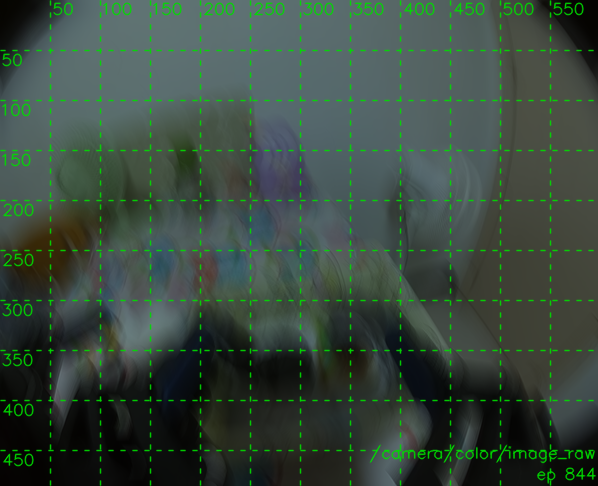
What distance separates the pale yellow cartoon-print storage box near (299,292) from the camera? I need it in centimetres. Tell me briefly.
22.9 centimeters, roughly.

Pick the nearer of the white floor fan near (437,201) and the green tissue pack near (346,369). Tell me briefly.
The nearer one is the green tissue pack.

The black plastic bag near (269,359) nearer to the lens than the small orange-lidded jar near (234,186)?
Yes.

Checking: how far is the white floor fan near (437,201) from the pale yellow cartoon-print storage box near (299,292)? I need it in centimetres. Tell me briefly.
It's about 58.6 centimeters.

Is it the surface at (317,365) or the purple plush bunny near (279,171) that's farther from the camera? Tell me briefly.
The purple plush bunny near (279,171) is farther.

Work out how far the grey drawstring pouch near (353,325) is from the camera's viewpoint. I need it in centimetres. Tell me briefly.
The depth is 19.4 centimeters.

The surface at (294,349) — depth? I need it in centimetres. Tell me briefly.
19.2 centimeters or so.

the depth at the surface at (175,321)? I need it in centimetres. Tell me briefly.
Depth: 26.7 centimeters.

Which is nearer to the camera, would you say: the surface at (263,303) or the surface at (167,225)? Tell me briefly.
The surface at (263,303) is closer to the camera.

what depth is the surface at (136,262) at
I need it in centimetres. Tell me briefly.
The surface at (136,262) sits about 41.7 centimeters away.

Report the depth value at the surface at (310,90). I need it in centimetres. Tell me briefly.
It's 52.9 centimeters away.

